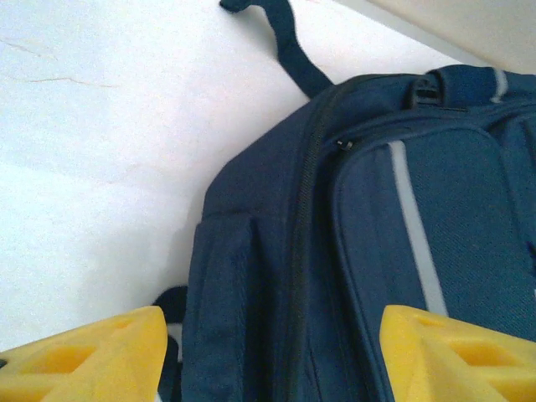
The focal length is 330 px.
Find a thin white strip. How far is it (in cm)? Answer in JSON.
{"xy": [501, 79], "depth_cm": 27.9}
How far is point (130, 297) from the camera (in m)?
0.194
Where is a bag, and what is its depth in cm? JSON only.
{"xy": [389, 194], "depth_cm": 20.4}
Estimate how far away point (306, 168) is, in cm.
15.1
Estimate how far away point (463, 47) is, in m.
0.363
